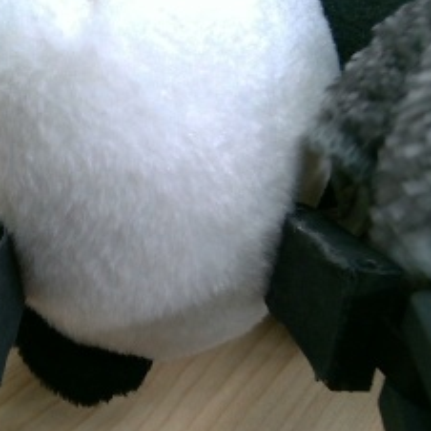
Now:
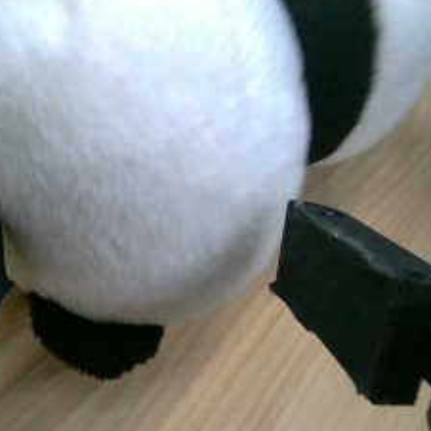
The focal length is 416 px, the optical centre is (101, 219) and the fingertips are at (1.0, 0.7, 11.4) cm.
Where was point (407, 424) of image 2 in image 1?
out of view
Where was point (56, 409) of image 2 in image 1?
out of view
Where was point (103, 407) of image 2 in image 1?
out of view
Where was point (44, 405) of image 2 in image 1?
[36, 427]
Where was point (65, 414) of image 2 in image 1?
out of view
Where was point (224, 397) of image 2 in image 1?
out of view
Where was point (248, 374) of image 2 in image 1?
[260, 412]
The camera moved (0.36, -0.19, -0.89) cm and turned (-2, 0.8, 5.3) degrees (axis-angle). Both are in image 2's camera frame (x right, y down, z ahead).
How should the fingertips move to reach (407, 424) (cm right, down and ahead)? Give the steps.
In image 1: out of view, so can't triangulate
Estimated depth ≈ 16.2 cm
Right of the camera ≈ 12.1 cm
Down from the camera ≈ 8.1 cm
From the fingertips = (right, down, depth) − fingertips = (12.1, 8.1, 16.2) − (1.0, 0.7, 11.4) = (11.1, 7.4, 4.8) cm
Between the fingers? no
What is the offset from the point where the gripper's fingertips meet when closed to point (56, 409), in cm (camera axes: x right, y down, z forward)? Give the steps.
In image 1: out of view, so can't triangulate
Estimated depth ≈ 13.4 cm
Right of the camera = (x − centre x) × depth ÷ focal length = (56 − 101) × 13.4 ÷ 416 = -1.4 cm
Down from the camera = (y − centre y) × depth ÷ focal length = (409 − 219) × 13.4 ÷ 416 = 6.1 cm
From the fingertips = (right, down, depth) − fingertips = (-1.4, 6.1, 13.4) − (1.0, 0.7, 11.4) = (-2.4, 5.4, 2.0) cm
Between the fingers? no
